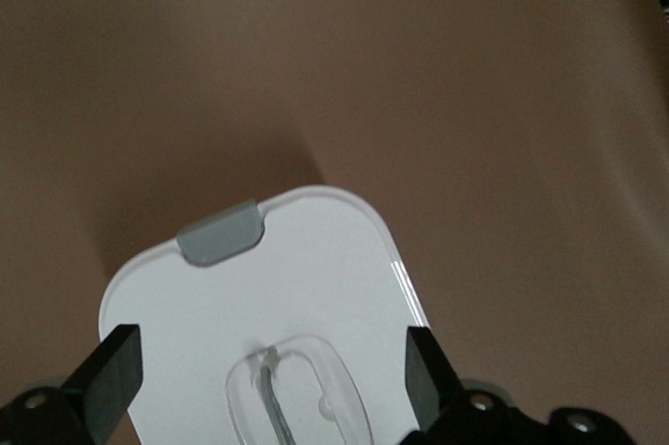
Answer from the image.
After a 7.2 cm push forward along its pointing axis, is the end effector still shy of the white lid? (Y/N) Y
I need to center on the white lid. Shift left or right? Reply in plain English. To bring the tool in line with the white lid, nudge it right.
